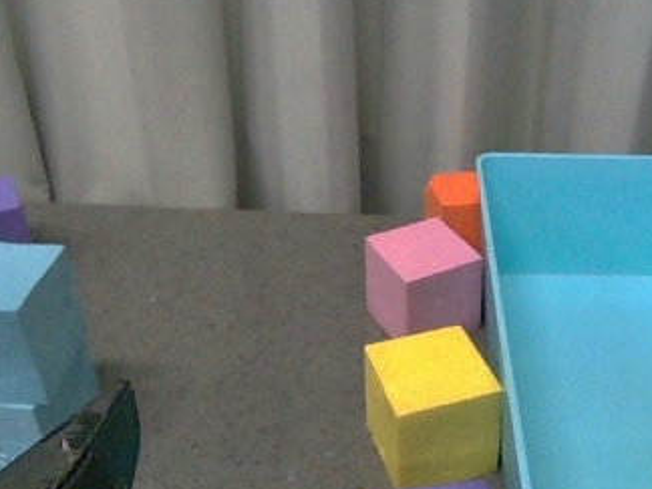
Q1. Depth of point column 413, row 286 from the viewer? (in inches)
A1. 19.8 in

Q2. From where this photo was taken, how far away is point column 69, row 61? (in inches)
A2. 26.9 in

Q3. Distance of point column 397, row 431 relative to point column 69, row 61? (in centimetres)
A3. 44.7 cm

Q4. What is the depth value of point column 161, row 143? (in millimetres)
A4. 692 mm

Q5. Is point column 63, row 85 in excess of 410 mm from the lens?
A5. yes

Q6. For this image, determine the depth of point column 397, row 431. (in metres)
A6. 0.409 m

